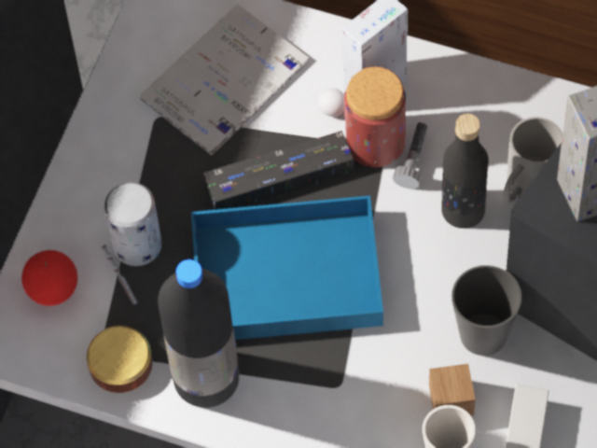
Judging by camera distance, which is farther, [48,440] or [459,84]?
[48,440]

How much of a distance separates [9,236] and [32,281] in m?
0.597

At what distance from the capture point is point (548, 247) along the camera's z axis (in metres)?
3.069

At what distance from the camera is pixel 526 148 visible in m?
3.365

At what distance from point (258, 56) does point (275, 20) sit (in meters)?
0.072

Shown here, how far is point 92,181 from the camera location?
339.7 cm

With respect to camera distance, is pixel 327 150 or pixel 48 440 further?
pixel 48 440

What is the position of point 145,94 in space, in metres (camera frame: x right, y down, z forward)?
(-0.214, -0.180, 3.445)

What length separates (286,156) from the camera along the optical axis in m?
3.361

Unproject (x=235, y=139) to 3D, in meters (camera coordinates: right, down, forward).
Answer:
(-0.087, -0.117, 3.419)

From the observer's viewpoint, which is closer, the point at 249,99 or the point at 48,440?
the point at 249,99

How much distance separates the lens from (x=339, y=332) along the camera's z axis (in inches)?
128.96

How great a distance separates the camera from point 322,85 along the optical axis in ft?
11.340

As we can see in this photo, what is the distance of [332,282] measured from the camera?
10.851ft

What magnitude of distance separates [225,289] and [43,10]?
0.808 metres

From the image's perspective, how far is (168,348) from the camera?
3.121 m

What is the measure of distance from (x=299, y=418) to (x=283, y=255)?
23.9cm
